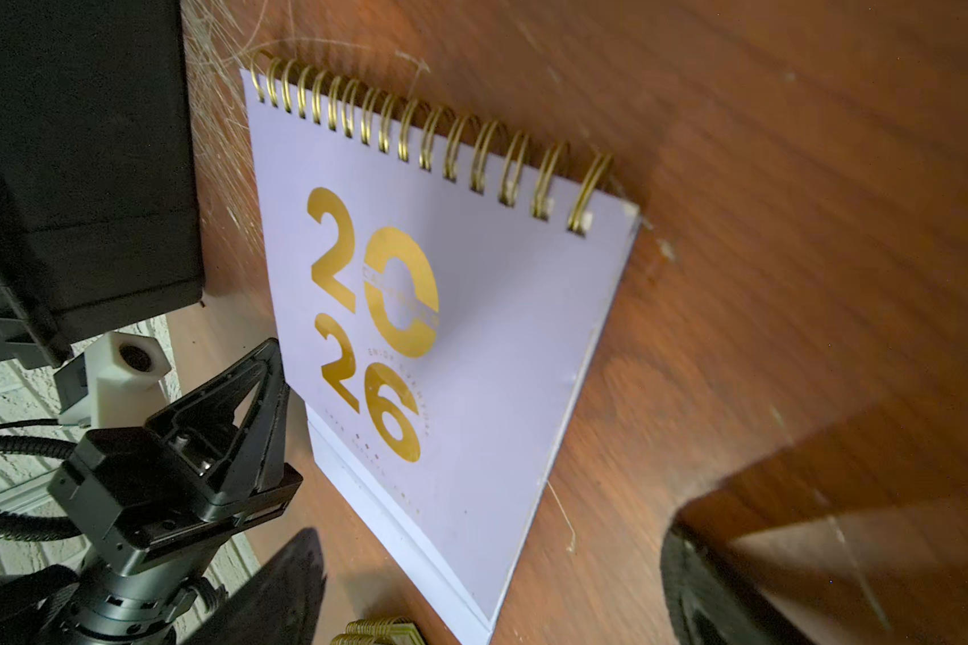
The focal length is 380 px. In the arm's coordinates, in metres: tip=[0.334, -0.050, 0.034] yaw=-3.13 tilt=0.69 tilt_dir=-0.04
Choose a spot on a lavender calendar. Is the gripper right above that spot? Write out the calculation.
Lavender calendar: pixel (460, 328)
Going straight down, the gripper lands at: (560, 481)
Error right in the picture ≈ -0.036 m
Error up in the picture ≈ 0.038 m
Picture right, in the arm's axes = (cos(yaw), sin(yaw)) = (cos(-3.13), sin(-3.13)) = (-1.000, -0.012)
Picture up, in the arm's axes = (-sin(yaw), cos(yaw)) = (0.012, -1.000)
Move = error right × picture right + error up × picture up = -0.036 × (-1.000, -0.012) + 0.038 × (0.012, -1.000) = (0.036, -0.038) m
Target = tip + move = (0.334, -0.050) + (0.036, -0.038) = (0.370, -0.088) m
Length of the move = √(0.036² + (-0.038)²) = 0.052 m
Lined up (within 0.02 m)? 0.052 ≥ 0.02, so no
